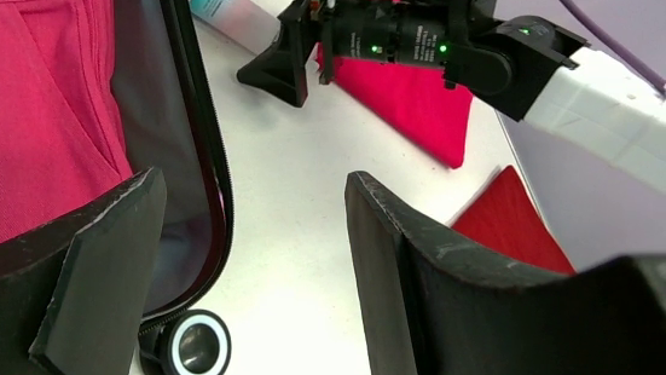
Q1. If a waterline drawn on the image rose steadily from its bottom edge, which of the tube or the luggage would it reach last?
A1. the tube

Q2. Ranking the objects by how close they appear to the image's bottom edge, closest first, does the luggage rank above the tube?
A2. yes

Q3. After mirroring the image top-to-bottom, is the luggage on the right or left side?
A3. left

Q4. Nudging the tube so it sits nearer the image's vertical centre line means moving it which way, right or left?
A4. right

